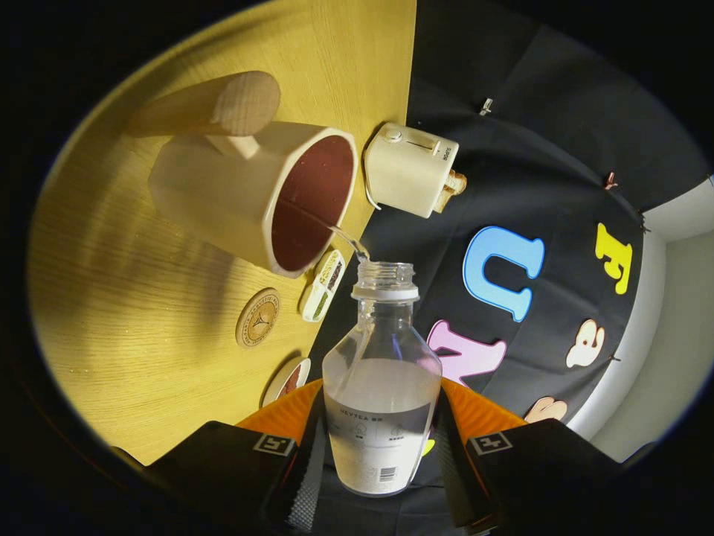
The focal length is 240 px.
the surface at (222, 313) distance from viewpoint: 219 mm
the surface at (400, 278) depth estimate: 108 mm
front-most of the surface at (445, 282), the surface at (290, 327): the surface at (290, 327)
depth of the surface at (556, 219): 726 mm
